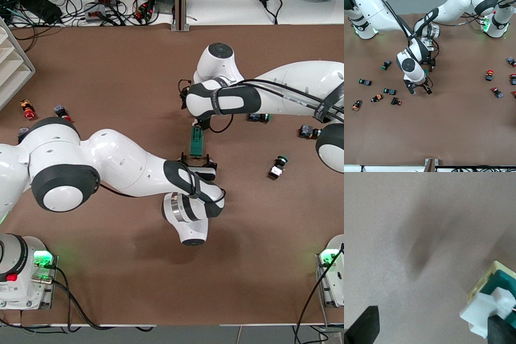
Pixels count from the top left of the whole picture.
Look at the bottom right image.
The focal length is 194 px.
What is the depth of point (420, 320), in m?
0.198
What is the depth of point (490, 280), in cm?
15.7
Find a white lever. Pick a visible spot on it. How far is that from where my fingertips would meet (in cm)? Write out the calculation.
Where the fingertips would meet: pixel (435, 308), depth ≈ 16.4 cm
White lever: pixel (487, 309), depth ≈ 13.3 cm
Forward = object depth - fingertip depth = 13.3 - 16.4 = -3.1 cm
Right of the fingertips ≈ 3.7 cm
Down from the fingertips ≈ -1.0 cm
Total distance = √(forward² + right² + down²) = √((-3.1)² + 3.7² + (-1.0)²) = 4.9 cm
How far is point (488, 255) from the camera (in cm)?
17.0
